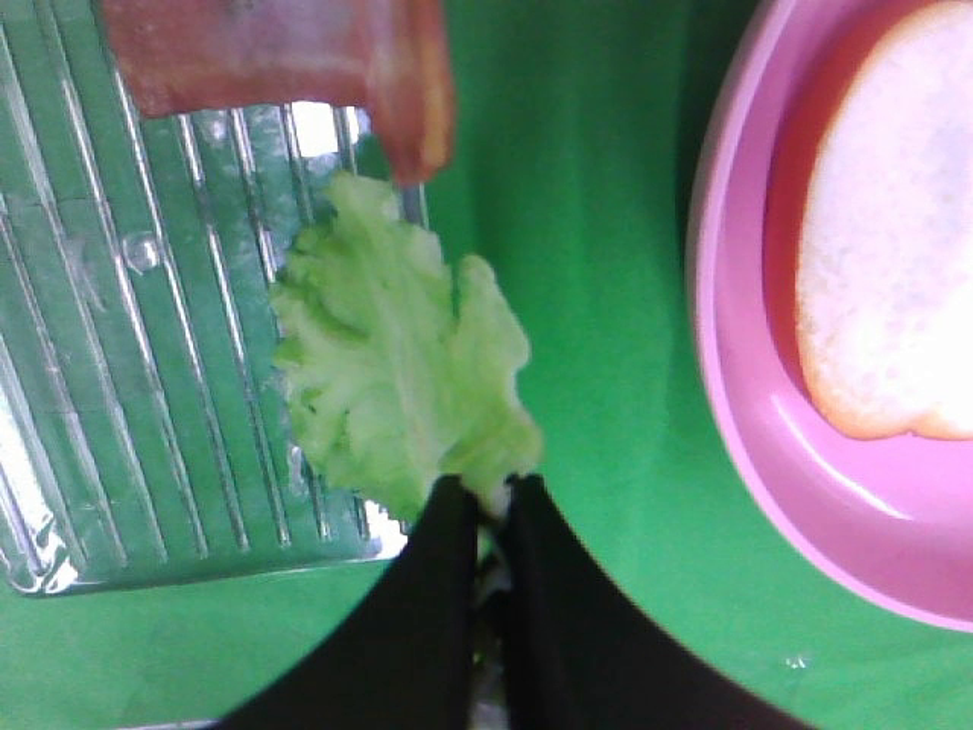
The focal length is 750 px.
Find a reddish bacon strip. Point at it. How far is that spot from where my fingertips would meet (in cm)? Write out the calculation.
Where the fingertips would meet: at (483, 528), depth ≈ 12.1 cm
Reddish bacon strip: at (190, 53), depth ≈ 14.8 cm
Forward = object depth - fingertip depth = 14.8 - 12.1 = 2.7 cm
Right of the fingertips ≈ -5.7 cm
Down from the fingertips ≈ -8.6 cm
Distance = sqrt(forward^2 + right^2 + down^2) = sqrt(2.7^2 + (-5.7)^2 + (-8.6)^2) = 10.7 cm
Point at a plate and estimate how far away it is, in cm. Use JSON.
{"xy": [876, 513], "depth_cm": 19.4}
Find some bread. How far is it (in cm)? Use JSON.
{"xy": [884, 280], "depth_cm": 15.6}
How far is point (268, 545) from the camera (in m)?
0.21
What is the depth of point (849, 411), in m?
0.17
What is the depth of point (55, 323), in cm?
17.7
